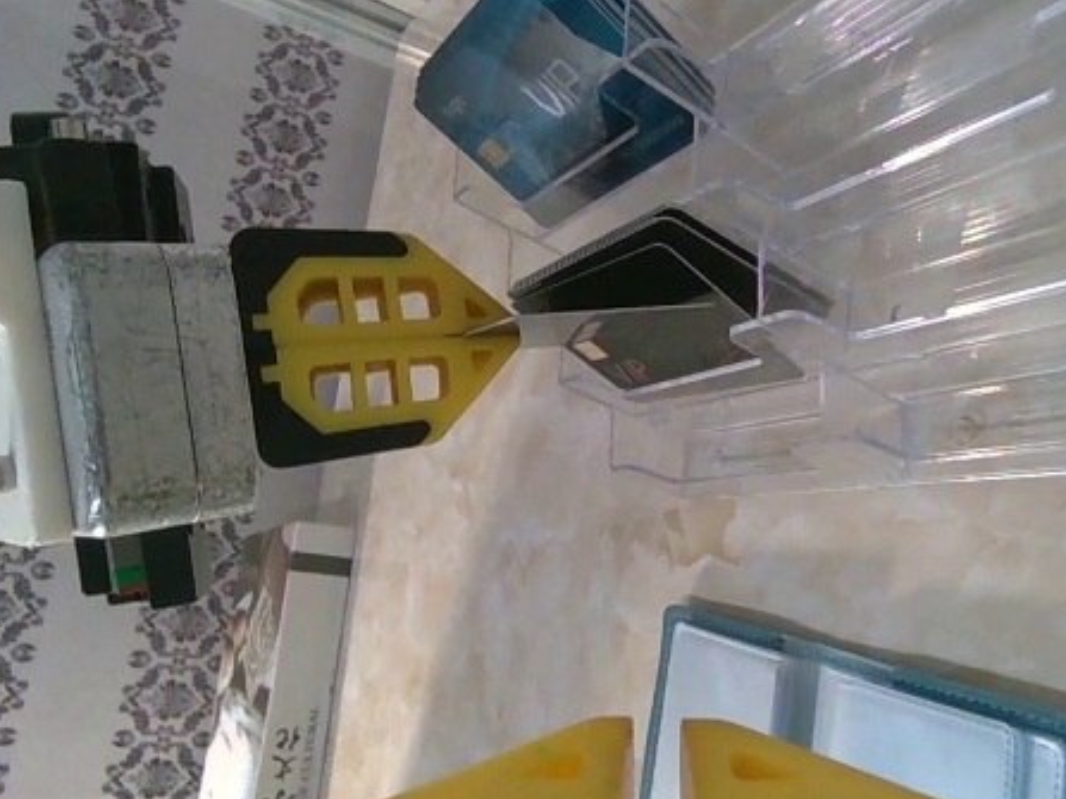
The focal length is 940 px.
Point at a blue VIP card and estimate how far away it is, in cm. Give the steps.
Position in the image: (528, 84)
Endpoints: (478, 3), (643, 169)
Size in pixels = √((643 - 478)² + (169 - 3)²) = 234 px
Physical size ≈ 5.7 cm
Distance = focal length × physical size / size in pixels = 940 × 5.7 / 234 = 22.9 cm
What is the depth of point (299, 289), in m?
0.20
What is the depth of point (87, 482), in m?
0.13
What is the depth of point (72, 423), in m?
0.13
